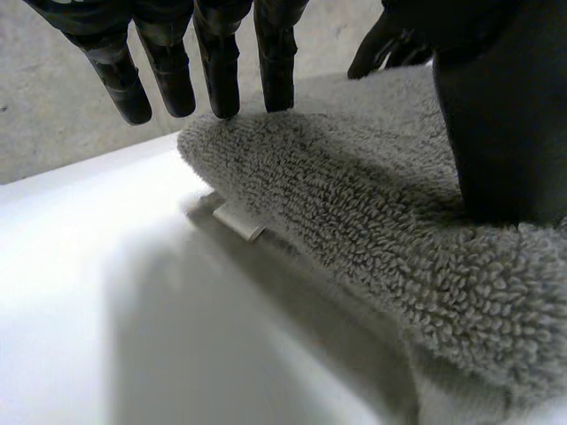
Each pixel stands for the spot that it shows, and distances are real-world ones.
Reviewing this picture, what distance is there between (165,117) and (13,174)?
244 millimetres

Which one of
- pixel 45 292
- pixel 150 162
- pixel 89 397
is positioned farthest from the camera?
pixel 150 162

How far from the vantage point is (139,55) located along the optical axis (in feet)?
1.813

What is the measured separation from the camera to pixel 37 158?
52.8cm

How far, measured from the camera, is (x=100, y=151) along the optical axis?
569 millimetres

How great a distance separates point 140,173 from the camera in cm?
39.0

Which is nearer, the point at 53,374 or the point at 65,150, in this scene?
the point at 53,374

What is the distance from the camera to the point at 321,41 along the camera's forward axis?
0.717 metres

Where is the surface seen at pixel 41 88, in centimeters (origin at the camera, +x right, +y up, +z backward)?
(-35.7, 18.6, -50.6)

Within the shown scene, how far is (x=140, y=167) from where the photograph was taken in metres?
0.408

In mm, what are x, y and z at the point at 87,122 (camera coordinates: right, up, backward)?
(-313, 148, -547)

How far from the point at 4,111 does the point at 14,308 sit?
418 mm

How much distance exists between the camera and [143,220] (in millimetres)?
279

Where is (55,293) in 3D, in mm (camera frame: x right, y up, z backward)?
(-144, -49, -217)

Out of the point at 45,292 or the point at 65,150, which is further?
the point at 65,150

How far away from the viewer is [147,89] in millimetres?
573

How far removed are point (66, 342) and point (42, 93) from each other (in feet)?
1.573

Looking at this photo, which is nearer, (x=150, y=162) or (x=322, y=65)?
(x=150, y=162)

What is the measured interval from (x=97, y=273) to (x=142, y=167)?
20.7 cm

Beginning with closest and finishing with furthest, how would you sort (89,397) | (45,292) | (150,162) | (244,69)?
(89,397)
(45,292)
(150,162)
(244,69)

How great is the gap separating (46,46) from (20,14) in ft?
0.140

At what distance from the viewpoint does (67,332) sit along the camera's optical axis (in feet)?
0.603

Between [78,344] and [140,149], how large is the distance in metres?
0.396
